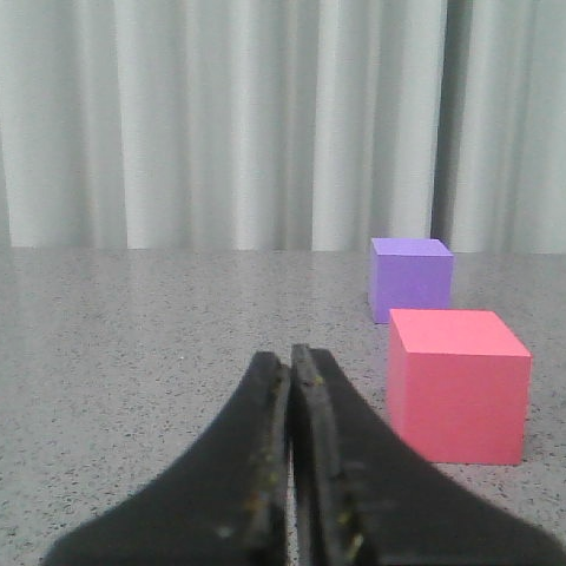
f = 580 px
I'm about to grab the red-pink cube at pixel column 459, row 368. How wide is it?
Answer: 0.074 m.
What distance is the red-pink cube at pixel column 459, row 368 from the camera at?
Answer: 0.278 m.
Now find how far the red-pink cube at pixel column 459, row 368 is from the purple cube at pixel column 412, row 270.
Answer: 0.193 m.
